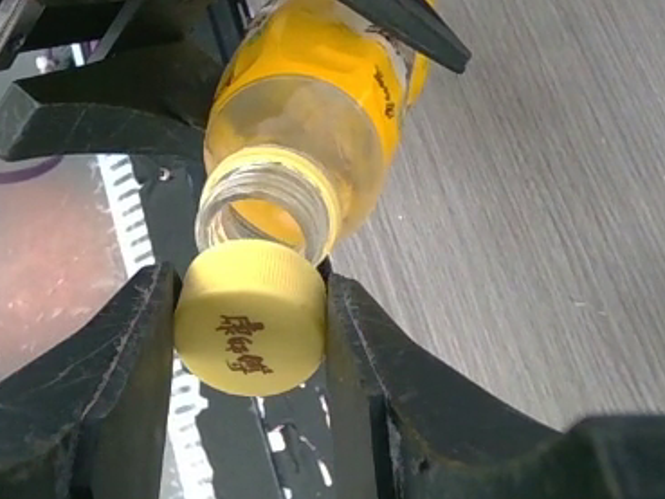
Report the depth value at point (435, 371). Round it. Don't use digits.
ten centimetres

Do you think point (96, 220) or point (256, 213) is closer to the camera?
point (256, 213)

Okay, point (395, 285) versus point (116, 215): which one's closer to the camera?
point (395, 285)

